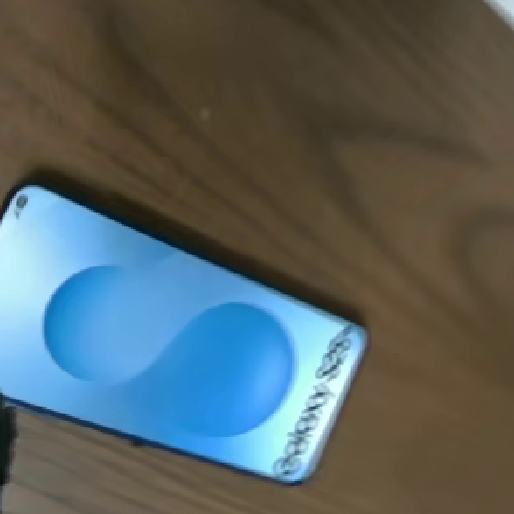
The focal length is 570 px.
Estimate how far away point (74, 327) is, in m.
0.201
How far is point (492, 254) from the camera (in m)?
0.285
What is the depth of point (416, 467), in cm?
27.4
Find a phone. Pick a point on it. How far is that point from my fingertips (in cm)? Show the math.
Where the fingertips would meet: pixel (269, 422), depth ≈ 9.5 cm
Phone: pixel (125, 336), depth ≈ 20.8 cm
Forward = object depth - fingertip depth = 20.8 - 9.5 = 11.3 cm
Right of the fingertips ≈ -5.4 cm
Down from the fingertips ≈ 0.9 cm
Distance = √(forward² + right² + down²) = √(11.3² + (-5.4)² + 0.9²) = 12.6 cm
